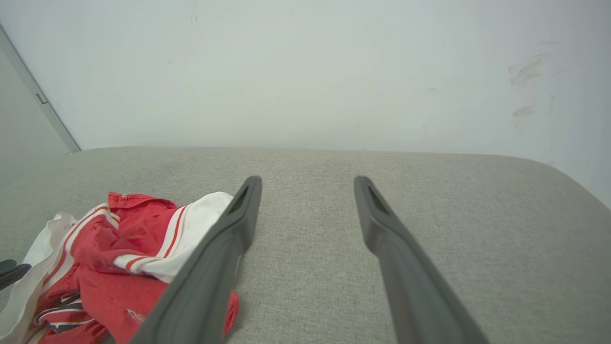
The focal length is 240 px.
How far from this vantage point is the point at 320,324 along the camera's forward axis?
0.197 meters

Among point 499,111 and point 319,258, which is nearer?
point 319,258

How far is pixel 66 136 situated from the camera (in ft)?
2.698

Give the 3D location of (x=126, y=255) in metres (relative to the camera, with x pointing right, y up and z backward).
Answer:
(-0.138, -0.067, -0.176)

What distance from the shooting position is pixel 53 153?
30.81 inches

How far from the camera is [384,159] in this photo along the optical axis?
413mm

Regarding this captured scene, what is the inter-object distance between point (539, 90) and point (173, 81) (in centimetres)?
88.6

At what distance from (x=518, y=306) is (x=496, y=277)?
28 millimetres

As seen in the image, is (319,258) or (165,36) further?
(165,36)

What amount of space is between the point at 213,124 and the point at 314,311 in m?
0.605

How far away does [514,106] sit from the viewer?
50.9 cm

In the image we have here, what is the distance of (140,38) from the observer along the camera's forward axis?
22.84 inches

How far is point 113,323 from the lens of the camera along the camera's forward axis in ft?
0.549

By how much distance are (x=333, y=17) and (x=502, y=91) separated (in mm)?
407

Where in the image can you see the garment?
[123, 238]

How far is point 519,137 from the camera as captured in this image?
54.2cm

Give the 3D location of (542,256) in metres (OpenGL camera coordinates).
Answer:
(0.254, -0.093, -0.232)

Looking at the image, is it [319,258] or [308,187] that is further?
[308,187]
